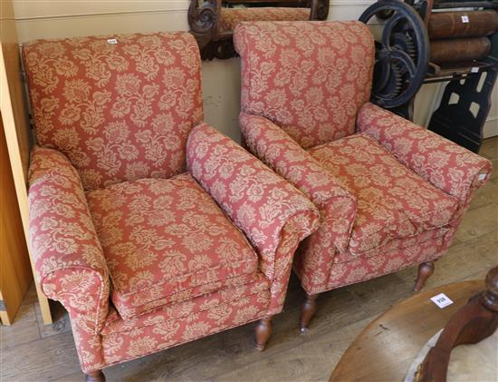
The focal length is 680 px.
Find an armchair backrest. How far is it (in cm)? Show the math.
Pixel: (117, 102)
Opposite edges: (30, 91), (202, 114)
Apparent span = sqrt((202 - 30)**2 + (114 - 91)**2) = 174 px
Actual span ~ 59.0 cm
Distance = focal length * actual span / apparent span = 680 * 59.0 / 174 = 230.6 cm
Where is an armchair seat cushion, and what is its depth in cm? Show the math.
Pixel: (167, 242)
Opposite edges: (92, 217), (255, 273)
Apparent span = sqrt((255 - 92)**2 + (273 - 217)**2) = 172 px
Actual span ~ 52.4 cm
Distance = focal length * actual span / apparent span = 680 * 52.4 / 172 = 207.2 cm
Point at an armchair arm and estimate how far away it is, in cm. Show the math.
Pixel: (65, 241)
Opposite edges: (42, 149), (90, 332)
Apparent span = sqrt((90 - 42)**2 + (332 - 149)**2) = 189 px
Actual span ~ 52.0 cm
Distance = focal length * actual span / apparent span = 680 * 52.0 / 189 = 187.1 cm
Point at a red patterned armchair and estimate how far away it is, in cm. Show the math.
Pixel: (148, 201)
Opposite edges: (75, 38), (208, 332)
Apparent span = sqrt((208 - 75)**2 + (332 - 38)**2) = 323 px
Actual span ~ 101.6 cm
Distance = focal length * actual span / apparent span = 680 * 101.6 / 323 = 213.9 cm
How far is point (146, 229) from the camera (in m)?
2.10
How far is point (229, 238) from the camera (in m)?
2.08
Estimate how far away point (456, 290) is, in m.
1.92
